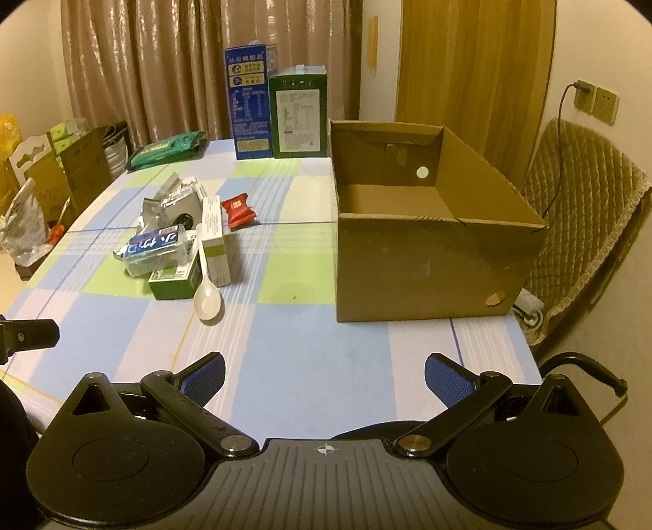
Question: How far from the camera would you say the red packet at <238, 210> is? No need to be exact.
Answer: About 45 centimetres from the camera.

Question: does the camera sit more than 10 centimetres from point <366, 417>
Answer: Yep

Question: What's the distance to point <462, 279> from the camera position? No need to be exact.
Answer: Somewhere near 27 centimetres.

